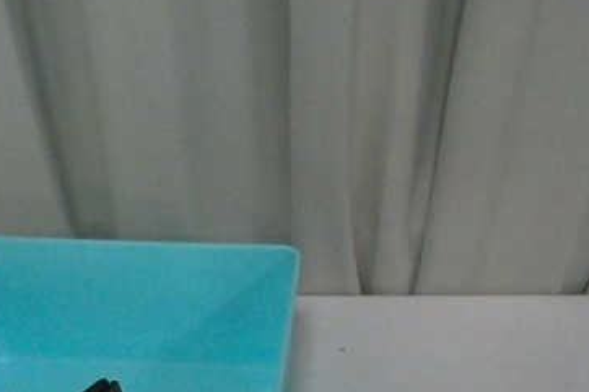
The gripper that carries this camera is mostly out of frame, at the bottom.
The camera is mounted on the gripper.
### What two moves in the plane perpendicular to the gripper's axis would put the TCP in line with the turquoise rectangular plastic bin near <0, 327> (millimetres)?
The in-plane displacement from the gripper axis to the turquoise rectangular plastic bin near <0, 327> amounts to 241 millimetres left and 219 millimetres down.

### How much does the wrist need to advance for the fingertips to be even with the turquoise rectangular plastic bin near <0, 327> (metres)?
Still 0.306 metres.

